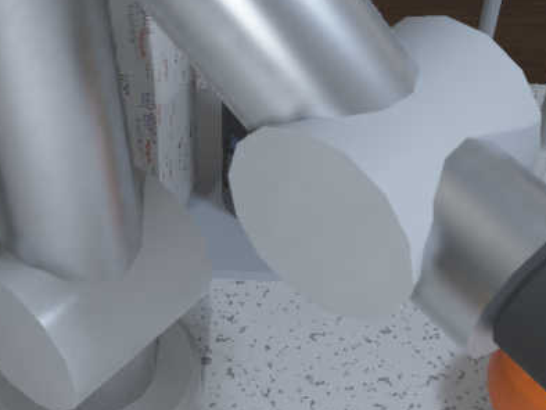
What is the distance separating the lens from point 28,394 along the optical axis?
0.462 m

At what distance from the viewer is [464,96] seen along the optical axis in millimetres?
348

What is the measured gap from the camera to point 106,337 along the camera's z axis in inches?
16.79

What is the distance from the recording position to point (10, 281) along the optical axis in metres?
0.412

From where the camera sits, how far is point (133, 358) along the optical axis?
46.9 cm

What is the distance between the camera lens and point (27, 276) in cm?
41.4

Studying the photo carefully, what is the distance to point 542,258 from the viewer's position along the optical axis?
1.062ft

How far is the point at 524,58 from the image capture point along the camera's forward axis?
2.241m

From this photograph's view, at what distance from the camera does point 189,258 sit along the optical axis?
45.3 cm
